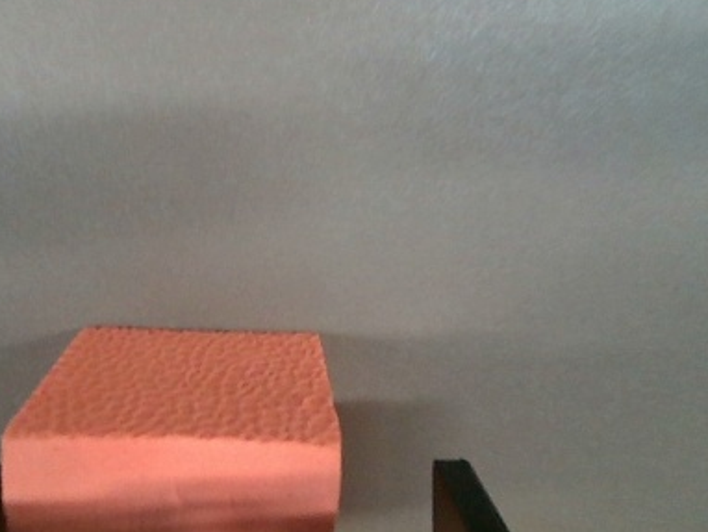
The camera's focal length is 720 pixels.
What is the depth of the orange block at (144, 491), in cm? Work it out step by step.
Physical size ≈ 5.9 cm
Edges: (4, 491), (338, 491)
Size in the image = 338 − 4 = 334 px
Distance from the camera = focal length × physical size ÷ size in the image = 720 × 5.9 ÷ 334 = 12.7 cm
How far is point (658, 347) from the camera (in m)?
0.180
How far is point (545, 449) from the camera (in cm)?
18.5
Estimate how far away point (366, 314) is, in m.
0.179
